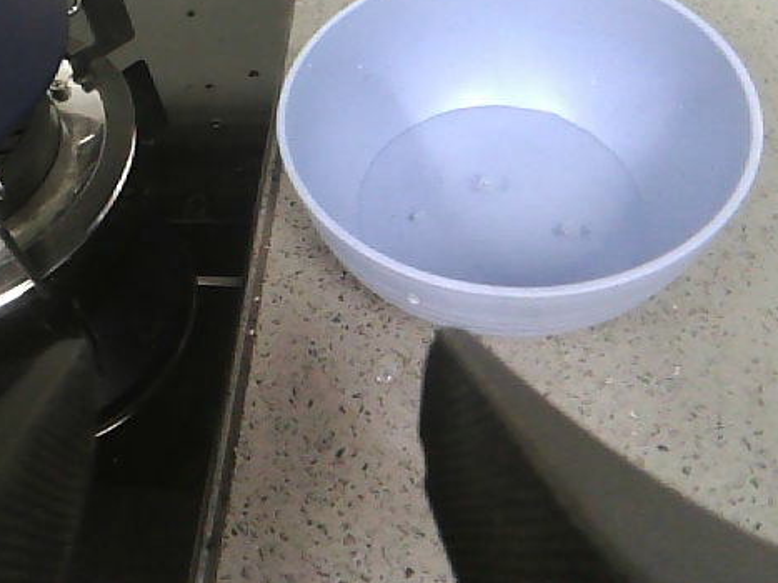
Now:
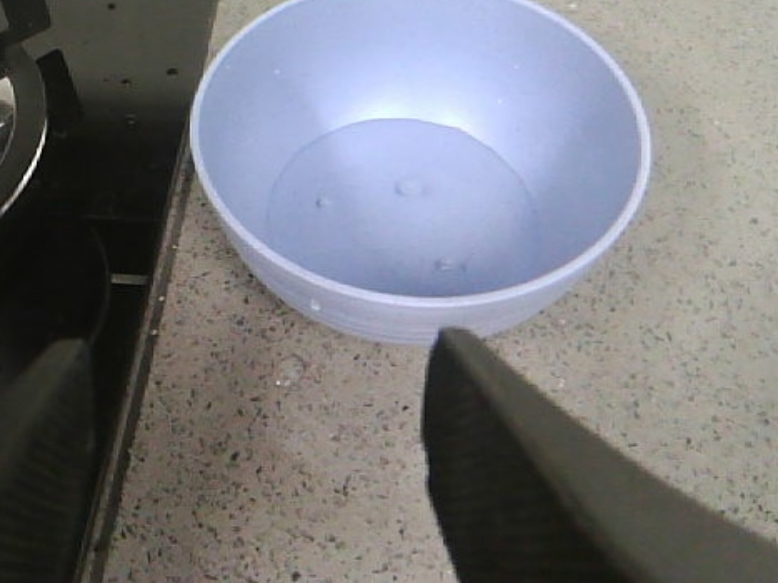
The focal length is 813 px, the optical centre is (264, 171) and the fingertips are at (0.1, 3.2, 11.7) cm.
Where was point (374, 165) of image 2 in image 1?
[465, 155]
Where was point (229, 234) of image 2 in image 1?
[321, 230]
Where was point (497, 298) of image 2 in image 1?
[602, 286]
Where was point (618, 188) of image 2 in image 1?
[728, 166]
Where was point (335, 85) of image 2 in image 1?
[421, 76]
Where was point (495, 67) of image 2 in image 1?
[587, 47]
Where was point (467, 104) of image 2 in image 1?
[559, 85]
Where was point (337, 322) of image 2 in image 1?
[436, 315]
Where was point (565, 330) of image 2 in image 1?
[678, 316]
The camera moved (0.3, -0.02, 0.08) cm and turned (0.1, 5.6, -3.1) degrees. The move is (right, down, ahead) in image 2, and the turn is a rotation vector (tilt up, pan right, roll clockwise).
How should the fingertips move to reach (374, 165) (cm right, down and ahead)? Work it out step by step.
In image 1: (465, 155)
Lens distortion: small
Without the rotation = (465, 155) rotated by (-0.1, -5.6, 3.1) degrees = (383, 165)
Shift in x = 383 - 374 = 9 px, too small to triangulate
Depth: about 34.0 cm
Right of the camera = (x - centre x) * depth / focal length = (374 - 264) * 34.0 / 813 = 4.6 cm
Down from the camera = (y - centre y) * depth / focal length = (165 - 171) * 34.0 / 813 = -0.3 cm
Offset = (right, down, depth) - fingertips = (4.6, -0.3, 34.0) - (0.1, 3.2, 11.7) = (4.5, -3.5, 22.3) cm
Is that point where the fingertips would close? no
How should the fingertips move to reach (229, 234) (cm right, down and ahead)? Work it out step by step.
In image 1: (321, 230)
Lens distortion: small
Without the rotation = (321, 230) rotated by (-0.1, -5.6, 3.1) degrees = (238, 232)
Shift in x = 238 - 229 = 9 px, too small to triangulate
Depth: about 25.5 cm
Right of the camera = (x - centre x) * depth / focal length = (229 - 264) * 25.5 / 813 = -1.1 cm
Down from the camera = (y - centre y) * depth / focal length = (234 - 171) * 25.5 / 813 = 2.0 cm
Offset = (right, down, depth) - fingertips = (-1.1, 2.0, 25.5) - (0.1, 3.2, 11.7) = (-1.2, -1.2, 13.8) cm
Is that point where the fingertips would close? no
